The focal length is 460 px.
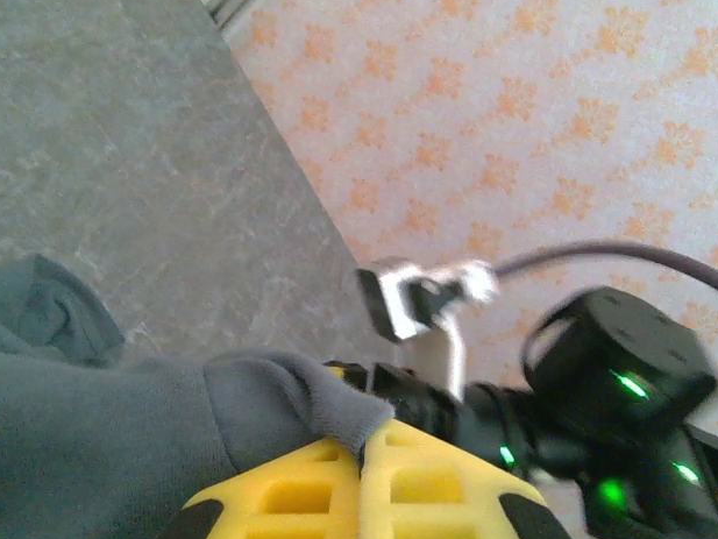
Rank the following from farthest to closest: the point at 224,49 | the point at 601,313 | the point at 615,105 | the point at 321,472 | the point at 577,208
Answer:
the point at 224,49 → the point at 577,208 → the point at 615,105 → the point at 601,313 → the point at 321,472

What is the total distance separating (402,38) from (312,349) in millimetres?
416

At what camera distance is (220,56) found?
1.997 ft

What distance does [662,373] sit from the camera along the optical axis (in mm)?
196

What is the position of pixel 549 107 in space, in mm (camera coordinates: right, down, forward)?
(233, -197, 558)

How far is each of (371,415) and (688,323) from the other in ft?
2.09

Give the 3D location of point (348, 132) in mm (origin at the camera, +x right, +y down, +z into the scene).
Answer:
(-15, -201, 670)

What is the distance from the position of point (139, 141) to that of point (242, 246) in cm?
14.2

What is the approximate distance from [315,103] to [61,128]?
1.222 ft

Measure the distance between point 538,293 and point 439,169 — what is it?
22.1cm

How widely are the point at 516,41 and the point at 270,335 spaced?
0.45 metres

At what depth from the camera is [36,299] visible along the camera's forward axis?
0.30 m

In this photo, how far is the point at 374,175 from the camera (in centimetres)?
67.6

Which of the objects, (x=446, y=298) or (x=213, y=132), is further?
(x=213, y=132)

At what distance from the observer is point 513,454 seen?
0.22m

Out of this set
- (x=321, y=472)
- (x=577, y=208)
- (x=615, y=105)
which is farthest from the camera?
(x=577, y=208)

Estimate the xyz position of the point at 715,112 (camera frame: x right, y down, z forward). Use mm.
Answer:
(385, -170, 495)

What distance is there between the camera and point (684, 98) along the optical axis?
50.2 centimetres

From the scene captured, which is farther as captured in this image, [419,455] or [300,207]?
[300,207]

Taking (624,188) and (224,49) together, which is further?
(224,49)

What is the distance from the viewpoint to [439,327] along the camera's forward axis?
0.23m

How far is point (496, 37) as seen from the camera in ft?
1.82

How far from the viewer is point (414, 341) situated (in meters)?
0.24
